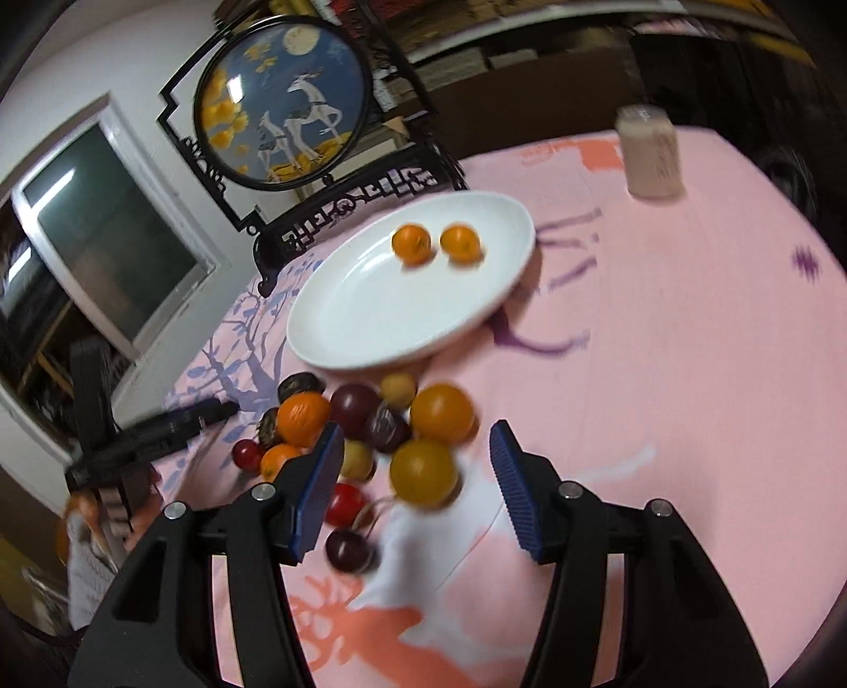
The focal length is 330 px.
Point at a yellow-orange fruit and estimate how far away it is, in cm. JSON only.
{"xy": [423, 473], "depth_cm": 15.2}
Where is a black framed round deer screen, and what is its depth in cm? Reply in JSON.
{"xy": [280, 107], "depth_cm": 36.6}
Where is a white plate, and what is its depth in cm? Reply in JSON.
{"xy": [381, 312], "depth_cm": 30.4}
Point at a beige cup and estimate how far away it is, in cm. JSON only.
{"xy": [647, 154], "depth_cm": 20.8}
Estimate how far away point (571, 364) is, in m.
0.18
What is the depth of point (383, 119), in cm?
102.6
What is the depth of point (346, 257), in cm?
38.7
